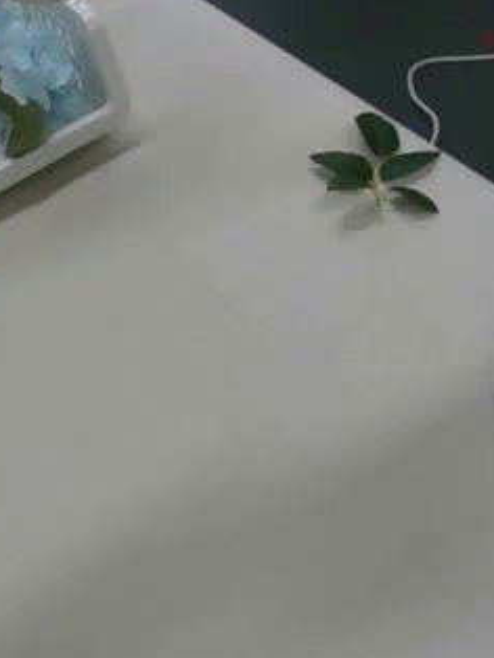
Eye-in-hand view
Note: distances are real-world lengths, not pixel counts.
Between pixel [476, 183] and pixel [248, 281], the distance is 0.205 m.
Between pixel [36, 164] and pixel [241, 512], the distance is 0.420 m.
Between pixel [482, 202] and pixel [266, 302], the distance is 0.193 m.
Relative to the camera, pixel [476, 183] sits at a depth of 0.701 m.
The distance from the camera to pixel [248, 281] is 0.672 m.
